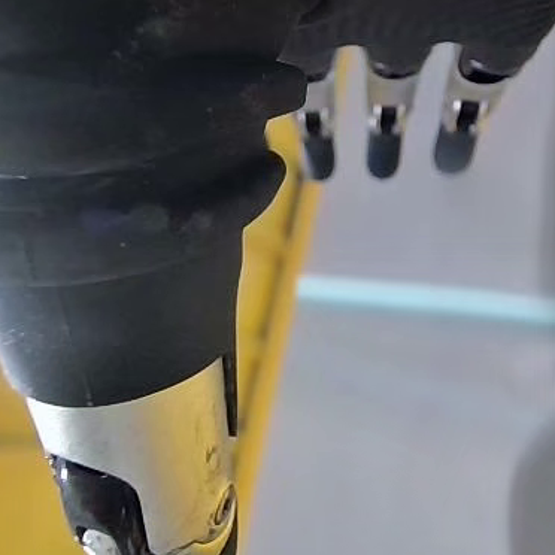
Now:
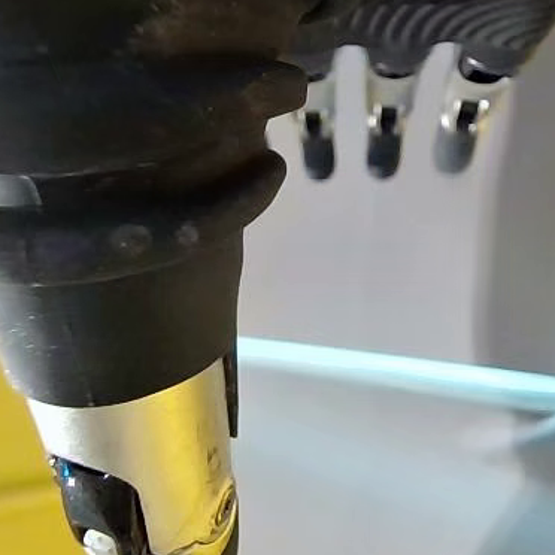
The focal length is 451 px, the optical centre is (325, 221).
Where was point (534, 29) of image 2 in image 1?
on the gripper
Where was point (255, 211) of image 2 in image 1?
on the gripper
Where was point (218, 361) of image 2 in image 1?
on the gripper
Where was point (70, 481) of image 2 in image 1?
on the gripper
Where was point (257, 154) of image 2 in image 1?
on the gripper
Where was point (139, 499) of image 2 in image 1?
on the gripper
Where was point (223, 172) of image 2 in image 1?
on the gripper
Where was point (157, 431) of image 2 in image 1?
on the gripper
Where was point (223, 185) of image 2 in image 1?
on the gripper
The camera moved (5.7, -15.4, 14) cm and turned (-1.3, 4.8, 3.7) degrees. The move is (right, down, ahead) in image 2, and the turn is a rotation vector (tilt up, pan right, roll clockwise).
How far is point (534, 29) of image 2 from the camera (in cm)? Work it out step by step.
Same point in image 1: it moves with the camera, so can't triangulate
Estimated depth ~ 9.3 cm
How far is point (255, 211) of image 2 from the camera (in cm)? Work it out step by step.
Same point in image 1: it moves with the camera, so can't triangulate
Estimated depth ~ 7.0 cm
